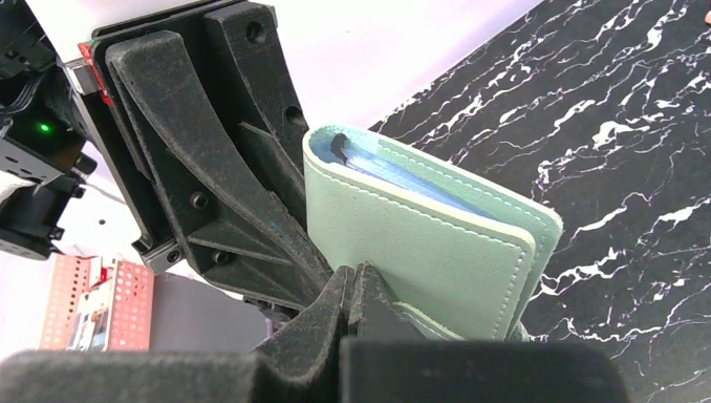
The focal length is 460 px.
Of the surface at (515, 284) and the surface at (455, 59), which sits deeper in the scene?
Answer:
the surface at (455, 59)
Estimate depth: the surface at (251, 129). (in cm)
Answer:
approximately 17.3cm
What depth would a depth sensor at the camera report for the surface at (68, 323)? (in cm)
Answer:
approximately 86.4cm
